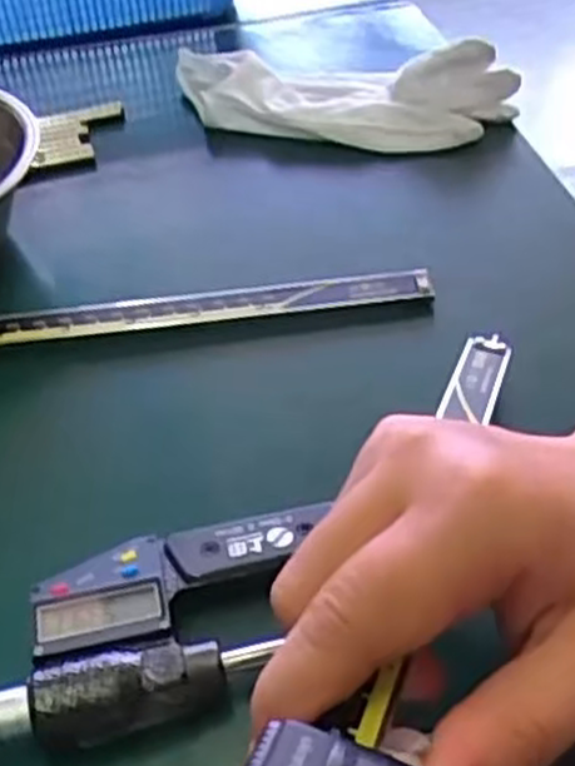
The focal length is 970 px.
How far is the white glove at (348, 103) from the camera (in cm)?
51.2
